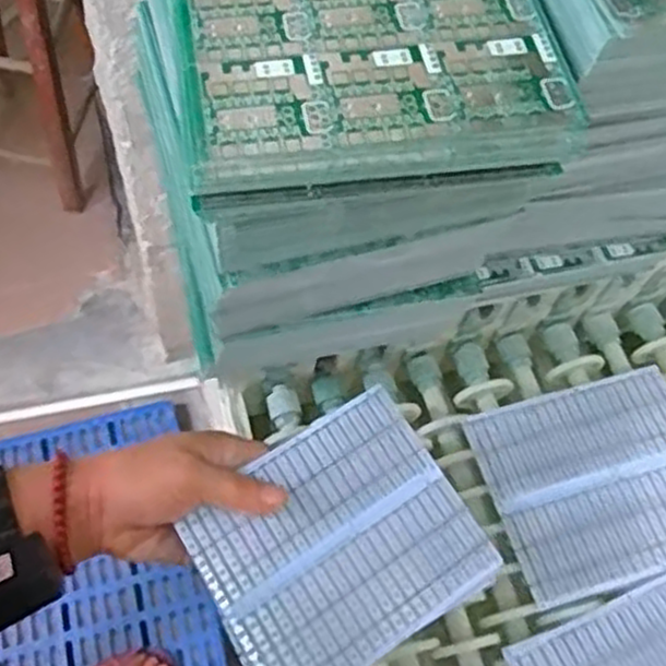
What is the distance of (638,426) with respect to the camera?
0.570 metres

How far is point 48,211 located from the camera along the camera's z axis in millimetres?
1515

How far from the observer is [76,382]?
1.456 meters

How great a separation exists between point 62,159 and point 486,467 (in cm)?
120.7

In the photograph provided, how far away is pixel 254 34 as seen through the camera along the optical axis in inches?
11.72

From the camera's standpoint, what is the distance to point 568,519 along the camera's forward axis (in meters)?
0.542

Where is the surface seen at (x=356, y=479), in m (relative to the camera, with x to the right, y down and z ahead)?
(0.012, 0.082, 0.483)

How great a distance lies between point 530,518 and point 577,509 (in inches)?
1.21

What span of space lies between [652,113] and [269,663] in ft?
1.075

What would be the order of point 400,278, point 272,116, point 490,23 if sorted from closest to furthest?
1. point 272,116
2. point 490,23
3. point 400,278

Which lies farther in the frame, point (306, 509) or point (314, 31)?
point (306, 509)

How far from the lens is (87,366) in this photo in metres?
1.451

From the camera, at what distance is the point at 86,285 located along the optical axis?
1.491 m

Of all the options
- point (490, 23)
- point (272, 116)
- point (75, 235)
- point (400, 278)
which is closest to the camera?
point (272, 116)

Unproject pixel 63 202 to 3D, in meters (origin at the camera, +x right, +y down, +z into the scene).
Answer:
(-0.527, -0.255, 1.521)

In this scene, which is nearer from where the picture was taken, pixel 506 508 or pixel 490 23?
pixel 490 23

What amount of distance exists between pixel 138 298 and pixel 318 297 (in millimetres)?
1161

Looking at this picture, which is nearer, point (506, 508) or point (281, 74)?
point (281, 74)

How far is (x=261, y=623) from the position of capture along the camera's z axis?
0.447 m

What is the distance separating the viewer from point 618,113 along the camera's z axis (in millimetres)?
332

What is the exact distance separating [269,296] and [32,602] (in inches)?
7.56

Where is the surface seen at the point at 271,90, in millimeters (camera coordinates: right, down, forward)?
(-23, -89, 287)

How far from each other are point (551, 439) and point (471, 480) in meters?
0.061
